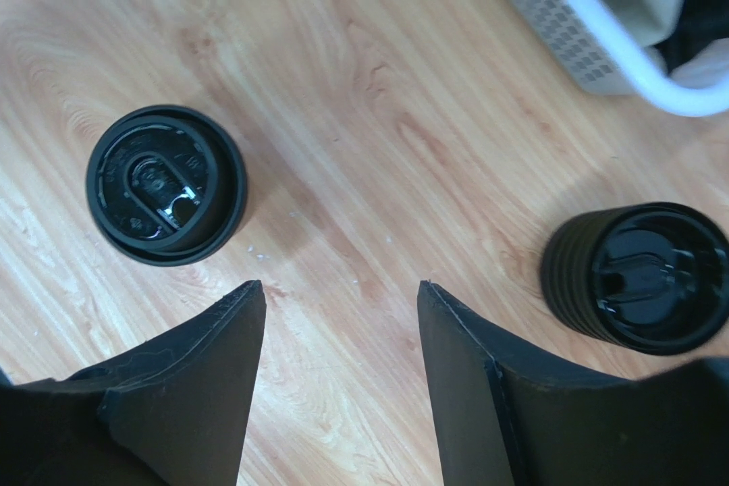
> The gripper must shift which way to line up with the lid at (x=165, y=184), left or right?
Left
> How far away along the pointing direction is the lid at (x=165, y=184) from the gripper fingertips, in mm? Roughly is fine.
Approximately 85 mm
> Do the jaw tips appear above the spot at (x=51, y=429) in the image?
Yes
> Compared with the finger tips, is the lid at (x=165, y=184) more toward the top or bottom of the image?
Top
